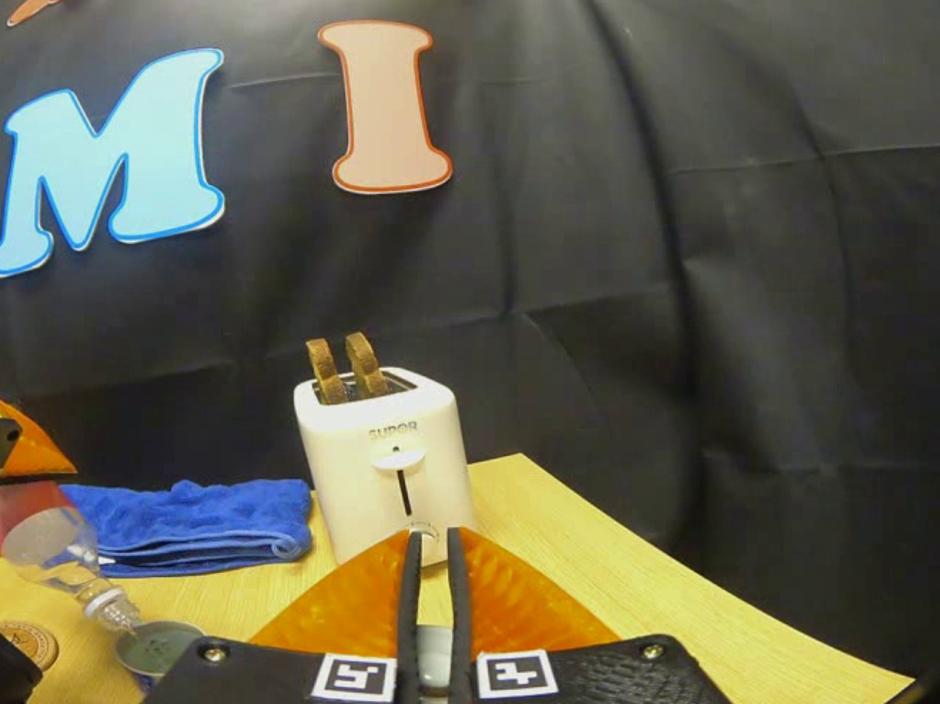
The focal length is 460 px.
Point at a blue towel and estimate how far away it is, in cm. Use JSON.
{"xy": [181, 530], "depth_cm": 35.5}
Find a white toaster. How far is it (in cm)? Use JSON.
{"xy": [385, 442], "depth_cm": 31.5}
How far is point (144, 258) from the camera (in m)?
0.454
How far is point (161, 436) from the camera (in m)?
0.473
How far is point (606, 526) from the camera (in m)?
0.346
